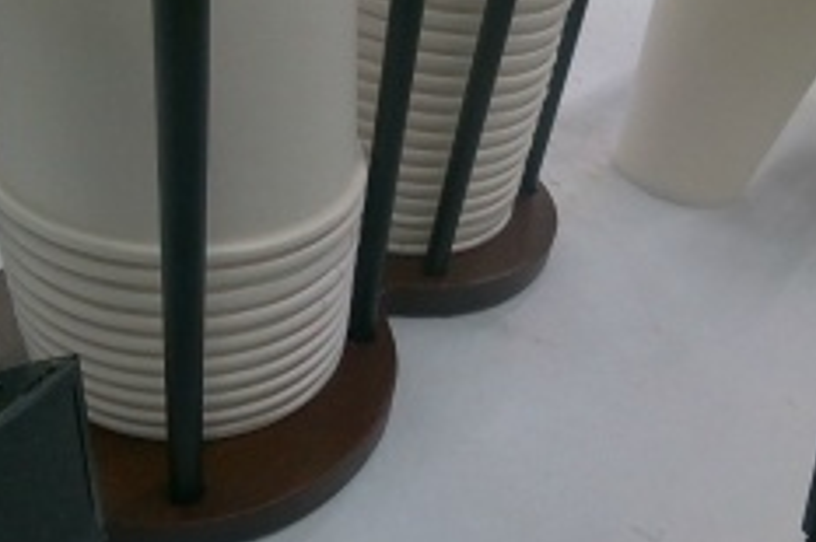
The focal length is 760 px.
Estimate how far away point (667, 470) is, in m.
0.192
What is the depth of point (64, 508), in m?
0.086
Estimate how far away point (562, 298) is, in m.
0.239
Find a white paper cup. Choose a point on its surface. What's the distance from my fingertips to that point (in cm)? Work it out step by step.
Where the fingertips would meet: pixel (447, 427), depth ≈ 11.4 cm
White paper cup: pixel (751, 15), depth ≈ 24.4 cm
Forward = object depth - fingertip depth = 24.4 - 11.4 = 13.0 cm
Right of the fingertips ≈ 10.9 cm
Down from the fingertips ≈ -12.4 cm
Total distance = sqrt(forward^2 + right^2 + down^2) = sqrt(13.0^2 + 10.9^2 + (-12.4)^2) = 21.0 cm
